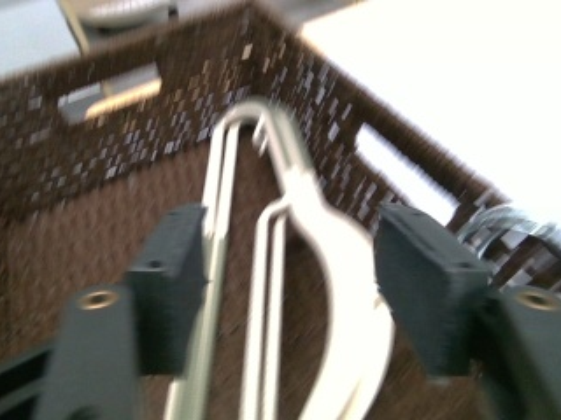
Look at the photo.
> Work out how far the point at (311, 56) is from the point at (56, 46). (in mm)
1256 millimeters
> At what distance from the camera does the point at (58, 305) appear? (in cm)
26.3 centimeters
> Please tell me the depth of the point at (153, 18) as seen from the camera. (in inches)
66.6 inches
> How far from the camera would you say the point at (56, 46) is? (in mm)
1168 millimeters
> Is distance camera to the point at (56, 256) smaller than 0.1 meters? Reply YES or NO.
NO
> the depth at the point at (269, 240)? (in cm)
29.5 centimeters
